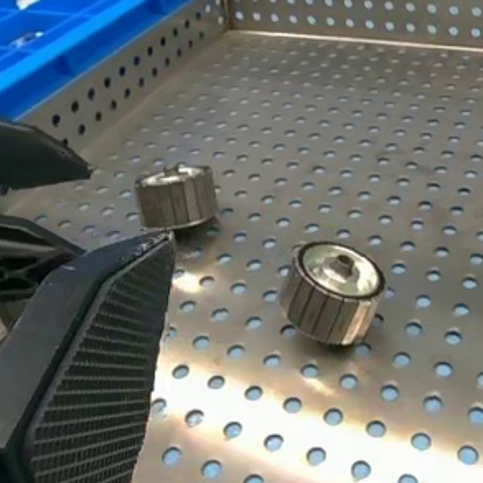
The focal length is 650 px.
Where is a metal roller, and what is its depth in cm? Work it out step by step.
Pixel: (333, 286)
Opposite edges: (288, 272), (375, 312)
Size in the image = sqrt((375 - 288)^2 + (312 - 272)^2) = 96 px
Real size: about 3.5 cm
Distance = focal length * real size / size in the image = 650 * 3.5 / 96 = 23.7 cm
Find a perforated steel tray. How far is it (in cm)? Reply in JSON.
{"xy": [468, 152], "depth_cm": 35.2}
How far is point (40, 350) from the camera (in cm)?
6.6
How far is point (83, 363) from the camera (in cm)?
6.8
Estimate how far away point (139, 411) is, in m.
0.084
